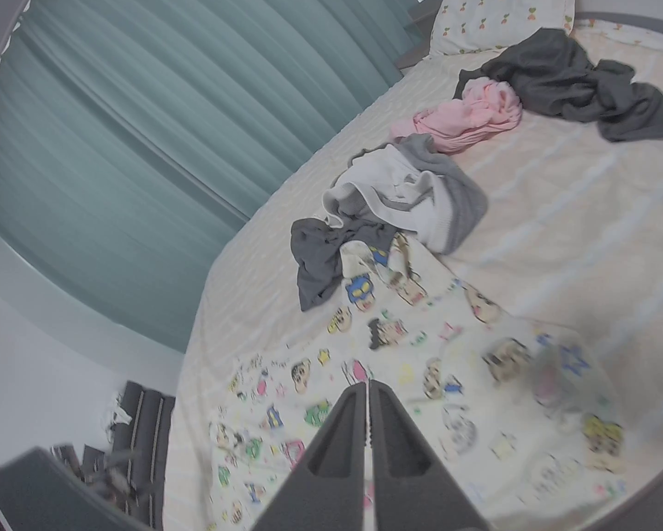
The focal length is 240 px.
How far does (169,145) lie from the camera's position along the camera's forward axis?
1.145 metres

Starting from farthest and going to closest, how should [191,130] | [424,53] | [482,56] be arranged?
1. [191,130]
2. [424,53]
3. [482,56]

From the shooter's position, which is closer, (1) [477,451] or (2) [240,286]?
(1) [477,451]

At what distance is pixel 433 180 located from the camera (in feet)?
0.884

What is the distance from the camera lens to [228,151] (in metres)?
1.243

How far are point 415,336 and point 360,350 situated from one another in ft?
0.268

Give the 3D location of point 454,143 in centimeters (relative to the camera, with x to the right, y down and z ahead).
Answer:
(21.1, -21.4, 35.2)

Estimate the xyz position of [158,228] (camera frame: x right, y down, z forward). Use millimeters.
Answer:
(-1161, -236, 1411)

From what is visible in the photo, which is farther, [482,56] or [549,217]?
[482,56]

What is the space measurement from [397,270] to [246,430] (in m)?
0.394

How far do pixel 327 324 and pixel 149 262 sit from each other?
69.84 inches

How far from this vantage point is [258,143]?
1252mm

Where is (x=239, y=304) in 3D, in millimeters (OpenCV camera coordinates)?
(-287, 122, 726)

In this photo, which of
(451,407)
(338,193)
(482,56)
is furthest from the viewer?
(482,56)

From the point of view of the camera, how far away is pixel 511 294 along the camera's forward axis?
201mm

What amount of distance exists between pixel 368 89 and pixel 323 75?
0.268 meters

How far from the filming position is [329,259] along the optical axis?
0.388 meters

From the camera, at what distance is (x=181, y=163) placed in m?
1.219

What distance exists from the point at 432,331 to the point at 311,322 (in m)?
0.230

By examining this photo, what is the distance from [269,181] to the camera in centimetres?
139.5

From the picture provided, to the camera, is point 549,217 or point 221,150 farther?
point 221,150

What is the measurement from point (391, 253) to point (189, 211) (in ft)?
4.905

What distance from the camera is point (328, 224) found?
16.65 inches
